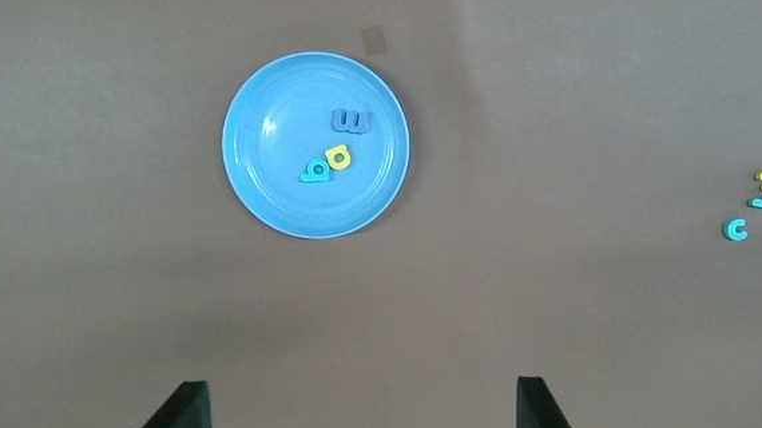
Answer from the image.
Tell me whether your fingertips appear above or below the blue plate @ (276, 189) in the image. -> In the image, the fingertips are below the blue plate @ (276, 189).
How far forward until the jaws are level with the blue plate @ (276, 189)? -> 41.1 centimetres more.
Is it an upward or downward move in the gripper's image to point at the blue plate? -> That's a move up.
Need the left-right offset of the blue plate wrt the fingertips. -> I'd say 12.5 centimetres to the left.
